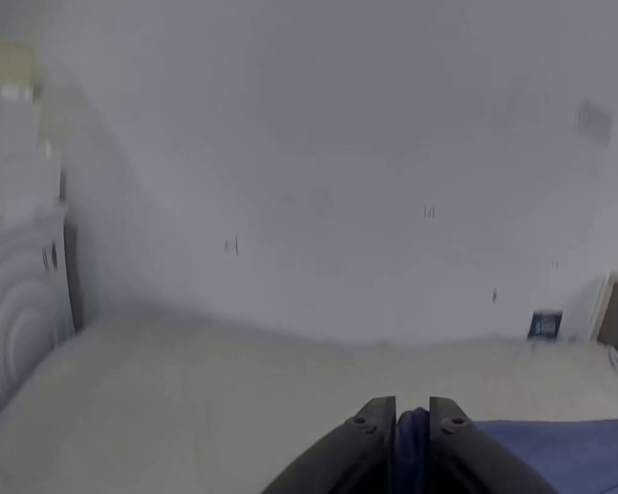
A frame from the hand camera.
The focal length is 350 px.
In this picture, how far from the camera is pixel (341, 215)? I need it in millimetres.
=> around 1131 millimetres
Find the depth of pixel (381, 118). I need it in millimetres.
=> around 1059 millimetres
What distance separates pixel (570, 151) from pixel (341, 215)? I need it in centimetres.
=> around 95.8 centimetres
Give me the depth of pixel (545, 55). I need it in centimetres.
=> around 97.0 centimetres
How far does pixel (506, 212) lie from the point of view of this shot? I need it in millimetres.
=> around 1120 millimetres
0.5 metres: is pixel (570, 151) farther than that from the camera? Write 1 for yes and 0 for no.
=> 1
